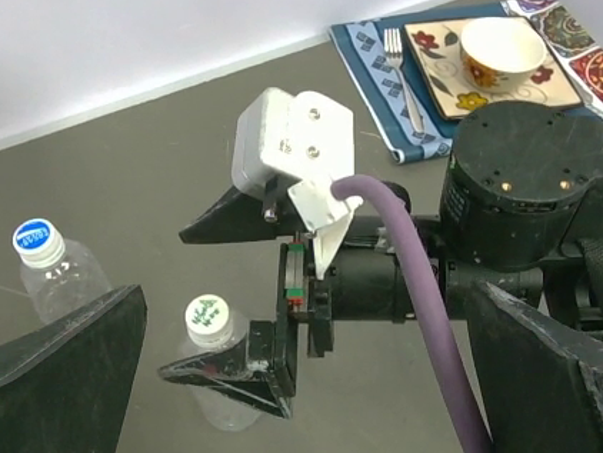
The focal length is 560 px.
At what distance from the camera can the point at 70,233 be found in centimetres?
65.1

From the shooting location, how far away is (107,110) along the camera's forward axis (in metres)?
0.767

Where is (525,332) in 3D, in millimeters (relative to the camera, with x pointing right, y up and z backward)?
(43, -21, -108)

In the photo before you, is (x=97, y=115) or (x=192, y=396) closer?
(x=192, y=396)

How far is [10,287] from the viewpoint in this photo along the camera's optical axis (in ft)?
1.999

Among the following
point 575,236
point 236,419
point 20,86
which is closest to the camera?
point 575,236

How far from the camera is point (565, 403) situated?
9.2cm

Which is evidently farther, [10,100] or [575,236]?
[10,100]

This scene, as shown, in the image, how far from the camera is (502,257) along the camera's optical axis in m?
0.243

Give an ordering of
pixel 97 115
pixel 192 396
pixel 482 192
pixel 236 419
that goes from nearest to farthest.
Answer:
1. pixel 482 192
2. pixel 236 419
3. pixel 192 396
4. pixel 97 115

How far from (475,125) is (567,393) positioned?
0.512 ft

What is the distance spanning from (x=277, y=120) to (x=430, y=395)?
427mm

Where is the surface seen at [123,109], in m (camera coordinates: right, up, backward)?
(-0.246, 0.162, -0.770)

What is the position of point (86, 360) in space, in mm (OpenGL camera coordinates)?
(-43, -27, -111)

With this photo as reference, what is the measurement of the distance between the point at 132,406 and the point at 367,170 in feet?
1.298

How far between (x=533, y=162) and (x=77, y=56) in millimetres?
659

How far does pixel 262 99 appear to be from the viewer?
0.225 m

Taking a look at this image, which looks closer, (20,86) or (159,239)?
(159,239)

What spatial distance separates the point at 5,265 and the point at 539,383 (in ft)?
2.119

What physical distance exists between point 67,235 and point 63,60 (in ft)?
0.767

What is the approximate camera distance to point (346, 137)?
23.5 cm

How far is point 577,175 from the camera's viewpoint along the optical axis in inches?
8.33

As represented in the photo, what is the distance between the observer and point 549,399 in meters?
0.098
